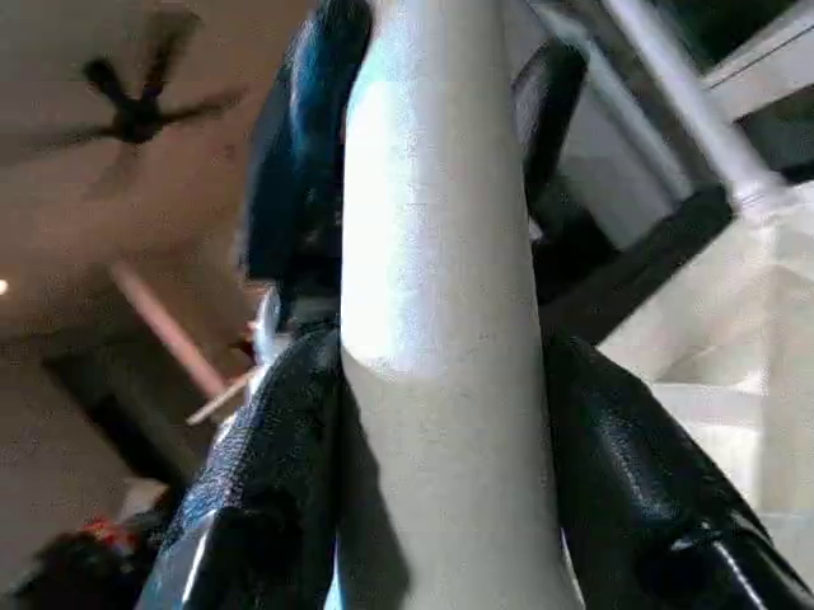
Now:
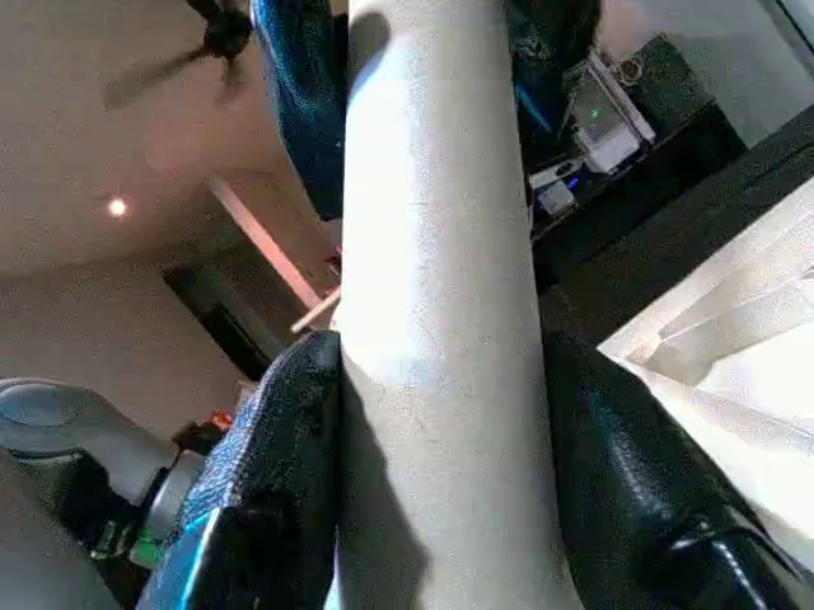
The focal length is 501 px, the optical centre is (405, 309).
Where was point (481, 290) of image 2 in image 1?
moved
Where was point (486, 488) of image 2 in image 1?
moved
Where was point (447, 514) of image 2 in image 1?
moved
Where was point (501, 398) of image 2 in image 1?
moved
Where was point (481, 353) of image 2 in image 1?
moved
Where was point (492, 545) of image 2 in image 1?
moved
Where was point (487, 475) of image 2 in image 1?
moved
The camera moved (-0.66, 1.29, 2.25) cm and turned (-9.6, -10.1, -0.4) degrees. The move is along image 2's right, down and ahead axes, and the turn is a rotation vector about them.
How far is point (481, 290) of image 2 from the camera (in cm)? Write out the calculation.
In image 1: it moved, so can't triangulate
Estimated depth ≈ 8.8 cm
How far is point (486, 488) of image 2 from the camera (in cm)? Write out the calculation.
In image 1: it moved, so can't triangulate
Estimated depth ≈ 7.7 cm
